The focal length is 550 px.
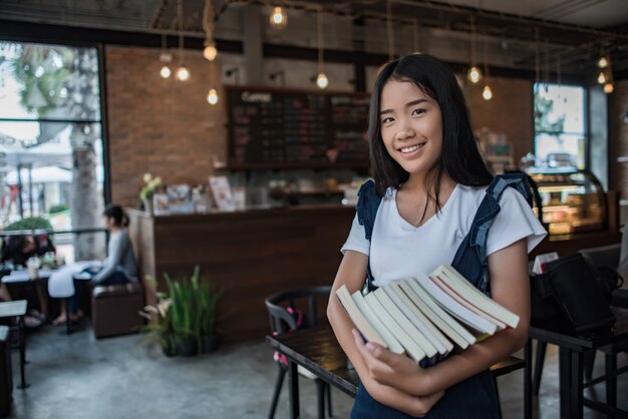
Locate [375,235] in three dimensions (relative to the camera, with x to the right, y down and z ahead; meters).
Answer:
(0.13, 0.05, 1.17)

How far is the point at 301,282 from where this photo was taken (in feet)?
16.8

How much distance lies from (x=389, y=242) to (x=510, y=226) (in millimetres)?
241

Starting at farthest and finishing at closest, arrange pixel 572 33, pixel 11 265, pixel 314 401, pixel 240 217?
pixel 572 33 > pixel 11 265 > pixel 240 217 > pixel 314 401

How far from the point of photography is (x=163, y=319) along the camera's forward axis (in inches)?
183

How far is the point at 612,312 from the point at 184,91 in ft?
18.6

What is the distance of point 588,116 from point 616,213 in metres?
5.76

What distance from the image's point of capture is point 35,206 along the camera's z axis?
6.35 m

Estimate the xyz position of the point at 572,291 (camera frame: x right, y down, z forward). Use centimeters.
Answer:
(95, 30, 202)

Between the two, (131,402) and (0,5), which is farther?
(0,5)

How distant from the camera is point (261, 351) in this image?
14.8ft

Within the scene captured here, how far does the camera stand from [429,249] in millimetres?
1069

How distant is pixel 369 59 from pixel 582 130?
493cm

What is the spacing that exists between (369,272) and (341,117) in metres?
6.60

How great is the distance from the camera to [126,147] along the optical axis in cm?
650

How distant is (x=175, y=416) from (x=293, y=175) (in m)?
4.74

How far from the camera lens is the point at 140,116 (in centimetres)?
657

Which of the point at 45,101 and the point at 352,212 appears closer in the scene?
the point at 352,212

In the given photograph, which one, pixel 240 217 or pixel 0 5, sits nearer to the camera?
pixel 240 217

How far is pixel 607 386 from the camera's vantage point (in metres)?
2.93

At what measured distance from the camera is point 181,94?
6.79m

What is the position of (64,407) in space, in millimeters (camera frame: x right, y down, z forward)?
(-1577, 1253, 3465)

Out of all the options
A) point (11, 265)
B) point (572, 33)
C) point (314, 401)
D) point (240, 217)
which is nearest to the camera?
point (314, 401)
